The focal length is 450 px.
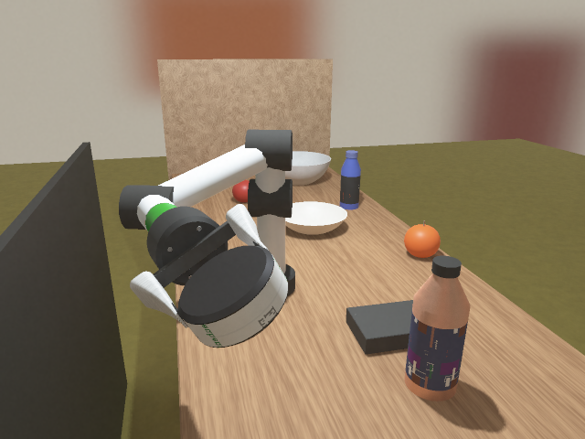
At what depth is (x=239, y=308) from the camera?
1.049 ft

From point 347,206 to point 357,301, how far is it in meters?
0.446

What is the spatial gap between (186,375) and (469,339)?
0.389 metres

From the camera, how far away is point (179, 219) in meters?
0.440

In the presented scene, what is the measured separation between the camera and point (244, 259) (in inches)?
14.29

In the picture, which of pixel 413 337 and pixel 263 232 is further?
pixel 263 232

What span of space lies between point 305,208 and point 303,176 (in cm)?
23.6

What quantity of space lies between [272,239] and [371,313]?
188 mm

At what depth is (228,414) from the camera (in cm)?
50.5

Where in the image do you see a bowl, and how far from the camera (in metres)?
[315, 217], 1.071 metres

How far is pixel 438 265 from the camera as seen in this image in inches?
19.22

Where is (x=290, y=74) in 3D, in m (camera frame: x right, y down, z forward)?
(-0.007, -0.465, 1.452)

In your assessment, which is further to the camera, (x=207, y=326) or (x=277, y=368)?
(x=277, y=368)

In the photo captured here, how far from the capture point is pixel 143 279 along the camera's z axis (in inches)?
16.28

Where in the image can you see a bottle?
[350, 181]

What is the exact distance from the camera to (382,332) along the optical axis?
0.610 meters

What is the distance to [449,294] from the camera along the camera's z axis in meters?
0.488

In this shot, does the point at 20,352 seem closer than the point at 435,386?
No

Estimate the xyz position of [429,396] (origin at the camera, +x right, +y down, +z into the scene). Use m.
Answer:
(0.159, 0.205, 0.525)

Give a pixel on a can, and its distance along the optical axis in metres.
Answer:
[233, 296], 0.327 metres
